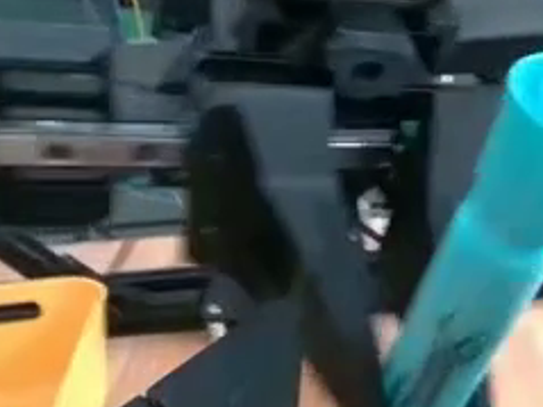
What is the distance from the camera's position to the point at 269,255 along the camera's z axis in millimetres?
166

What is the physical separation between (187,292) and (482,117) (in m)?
0.46

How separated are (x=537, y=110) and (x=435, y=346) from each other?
0.163 ft

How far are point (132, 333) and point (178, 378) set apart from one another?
52.6cm

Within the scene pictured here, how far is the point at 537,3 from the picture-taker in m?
1.06

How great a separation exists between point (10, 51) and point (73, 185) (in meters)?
0.04

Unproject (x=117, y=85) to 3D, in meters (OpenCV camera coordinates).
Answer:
(-0.036, -0.028, 0.184)

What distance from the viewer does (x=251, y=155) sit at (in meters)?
0.16

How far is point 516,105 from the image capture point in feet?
0.29

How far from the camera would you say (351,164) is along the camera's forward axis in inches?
7.50

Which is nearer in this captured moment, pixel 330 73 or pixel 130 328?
pixel 330 73

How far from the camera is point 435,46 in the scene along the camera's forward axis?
7.62 inches

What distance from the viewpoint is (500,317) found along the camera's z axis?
112 mm

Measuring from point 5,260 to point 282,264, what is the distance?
0.46 metres

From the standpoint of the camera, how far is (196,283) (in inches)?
24.48

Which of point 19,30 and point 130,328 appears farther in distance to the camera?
point 130,328

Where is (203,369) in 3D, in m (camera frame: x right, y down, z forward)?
(-0.007, 0.018, 0.082)

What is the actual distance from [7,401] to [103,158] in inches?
15.15

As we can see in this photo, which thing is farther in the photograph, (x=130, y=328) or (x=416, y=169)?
(x=130, y=328)

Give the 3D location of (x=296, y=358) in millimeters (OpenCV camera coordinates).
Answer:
(4, 20, 98)

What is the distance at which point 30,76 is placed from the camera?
0.17 m
